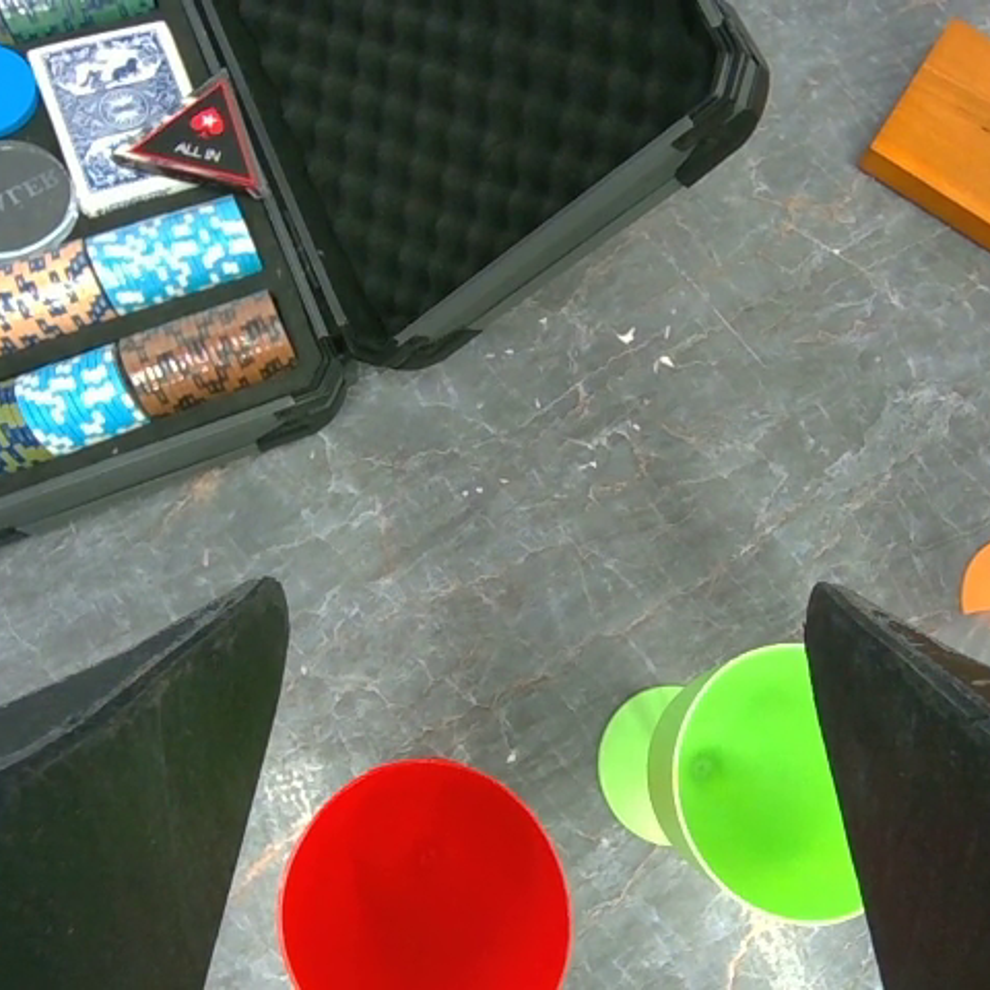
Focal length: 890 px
If I jog the gripper right, will it be heading toward the case at pixel (477,128)? Reply YES or NO.
NO
The case at pixel (477,128) stays where it is. Does the red cup need to move up or down in the image to get there?
up
On which side of the gripper does the red cup appear in the picture, right or left?
left
